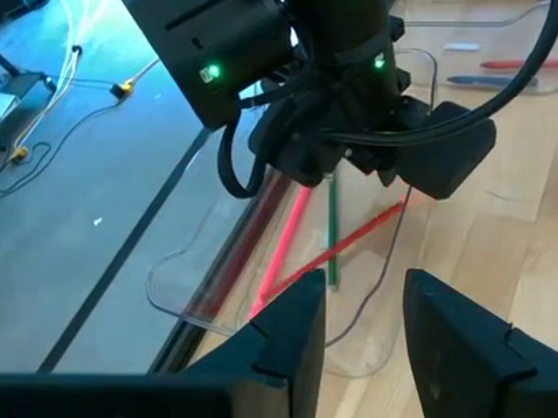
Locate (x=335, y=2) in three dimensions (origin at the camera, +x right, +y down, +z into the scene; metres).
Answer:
(0.030, -0.108, 0.230)

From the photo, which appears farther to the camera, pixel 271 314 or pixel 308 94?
pixel 308 94

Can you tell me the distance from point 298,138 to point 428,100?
0.815 feet

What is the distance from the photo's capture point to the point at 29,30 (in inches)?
158.26

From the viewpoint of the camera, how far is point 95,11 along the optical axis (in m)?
3.720

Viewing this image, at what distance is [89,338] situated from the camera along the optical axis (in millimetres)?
1696

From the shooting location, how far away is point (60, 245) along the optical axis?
2.131m

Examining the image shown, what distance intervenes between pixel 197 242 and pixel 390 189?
0.675 ft

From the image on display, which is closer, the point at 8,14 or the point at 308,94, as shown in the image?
the point at 308,94

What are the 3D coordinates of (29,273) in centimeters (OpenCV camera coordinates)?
(-111.4, 29.4, 210.8)

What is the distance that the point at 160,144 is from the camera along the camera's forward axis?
7.432 ft

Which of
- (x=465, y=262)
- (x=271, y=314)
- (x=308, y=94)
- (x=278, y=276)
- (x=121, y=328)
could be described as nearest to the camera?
(x=271, y=314)

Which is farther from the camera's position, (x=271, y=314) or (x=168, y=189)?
(x=168, y=189)

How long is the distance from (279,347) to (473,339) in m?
0.030

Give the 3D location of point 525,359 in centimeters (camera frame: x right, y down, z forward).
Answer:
(3.5, 2.1, 5.9)

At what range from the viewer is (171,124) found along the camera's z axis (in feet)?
7.625

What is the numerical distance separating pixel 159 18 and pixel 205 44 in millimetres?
23

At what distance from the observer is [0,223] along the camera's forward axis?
2.493 m

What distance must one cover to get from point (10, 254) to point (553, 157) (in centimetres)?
245.7

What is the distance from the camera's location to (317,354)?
0.087 m

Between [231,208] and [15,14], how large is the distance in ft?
15.955

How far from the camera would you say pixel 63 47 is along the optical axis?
3519mm

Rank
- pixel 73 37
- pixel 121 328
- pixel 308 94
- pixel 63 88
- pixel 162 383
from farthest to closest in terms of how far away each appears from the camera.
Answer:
pixel 73 37, pixel 63 88, pixel 121 328, pixel 308 94, pixel 162 383
